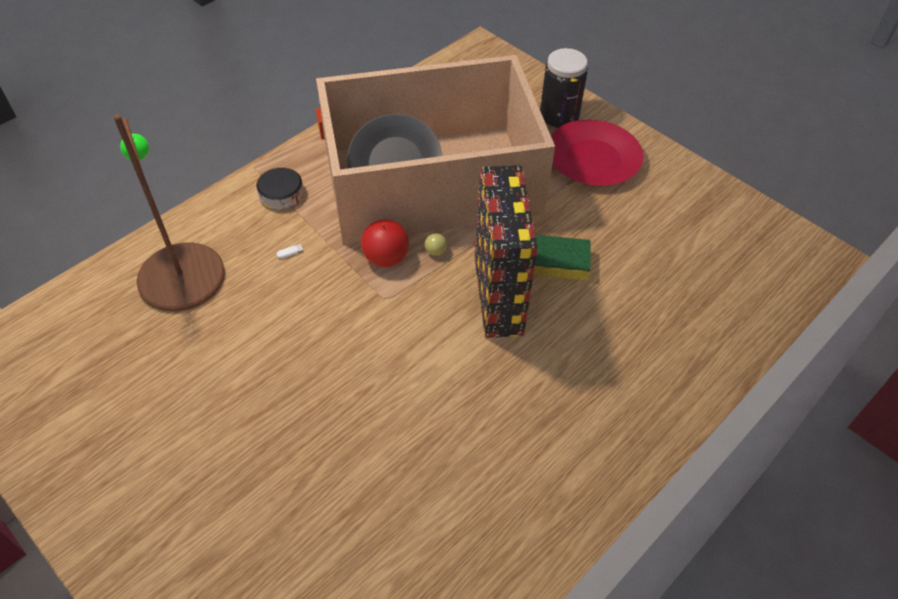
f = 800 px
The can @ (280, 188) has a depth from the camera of 1.5 m.
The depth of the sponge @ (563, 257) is 1.4 m.
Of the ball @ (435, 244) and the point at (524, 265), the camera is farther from the ball @ (435, 244).
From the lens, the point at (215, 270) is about 1.4 m away.
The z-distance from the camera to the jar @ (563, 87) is 1.6 m.
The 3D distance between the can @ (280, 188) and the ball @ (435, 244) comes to 0.3 m.
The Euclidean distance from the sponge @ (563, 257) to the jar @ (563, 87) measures 0.4 m.
